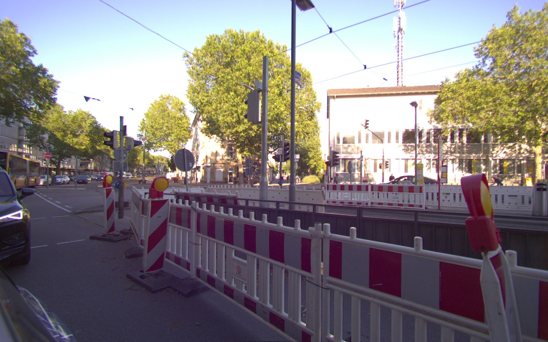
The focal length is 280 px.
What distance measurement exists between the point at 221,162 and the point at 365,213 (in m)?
44.1

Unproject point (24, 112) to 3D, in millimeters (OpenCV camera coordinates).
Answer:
(-30829, -7077, 35777)

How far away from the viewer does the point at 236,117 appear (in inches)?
1377

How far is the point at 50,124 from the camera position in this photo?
6352 cm

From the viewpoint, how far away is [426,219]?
10158 millimetres

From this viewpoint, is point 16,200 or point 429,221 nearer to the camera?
point 16,200

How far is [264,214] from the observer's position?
35.1 feet

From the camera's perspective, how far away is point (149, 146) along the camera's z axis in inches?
2385

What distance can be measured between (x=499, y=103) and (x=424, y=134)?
8.40 metres

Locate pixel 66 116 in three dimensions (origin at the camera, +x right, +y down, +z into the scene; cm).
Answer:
(-4588, -1181, 6411)

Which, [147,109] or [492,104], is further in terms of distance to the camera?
[147,109]

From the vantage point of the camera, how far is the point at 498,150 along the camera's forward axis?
34.7m

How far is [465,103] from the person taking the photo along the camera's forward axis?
2656cm

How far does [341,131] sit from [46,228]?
34837mm

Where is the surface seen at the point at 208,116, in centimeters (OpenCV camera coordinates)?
(-819, -701, 3817)

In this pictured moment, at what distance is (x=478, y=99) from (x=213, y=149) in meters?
41.1

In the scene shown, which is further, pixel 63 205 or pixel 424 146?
pixel 424 146

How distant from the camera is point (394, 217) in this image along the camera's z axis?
10932 millimetres

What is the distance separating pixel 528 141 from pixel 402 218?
1058 inches

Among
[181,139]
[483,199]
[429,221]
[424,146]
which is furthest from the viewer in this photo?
[181,139]

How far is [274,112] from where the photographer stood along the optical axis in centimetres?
3395

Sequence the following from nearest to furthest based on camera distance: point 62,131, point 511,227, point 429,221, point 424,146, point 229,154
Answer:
point 511,227 → point 429,221 → point 424,146 → point 229,154 → point 62,131

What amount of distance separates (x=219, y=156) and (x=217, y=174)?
131 inches
